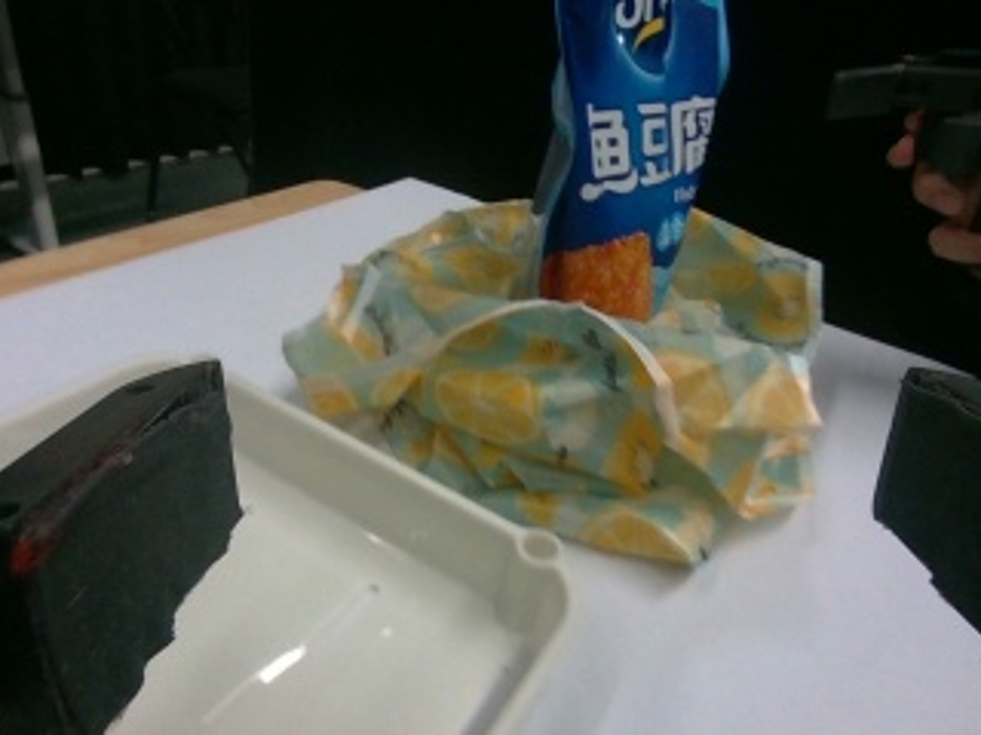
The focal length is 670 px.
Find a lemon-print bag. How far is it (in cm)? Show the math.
Pixel: (614, 427)
Opposite edges: (291, 366), (808, 393)
Apparent size = √((808 - 291)² + (393 - 366)²) = 518 px
Physical size ≈ 21.2 cm
Depth = focal length × physical size / apparent size = 670 × 21.2 / 518 = 27.4 cm
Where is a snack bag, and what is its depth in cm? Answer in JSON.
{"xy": [645, 47], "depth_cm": 28.8}
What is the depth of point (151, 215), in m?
1.931
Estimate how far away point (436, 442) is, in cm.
29.4
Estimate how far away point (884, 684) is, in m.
0.242
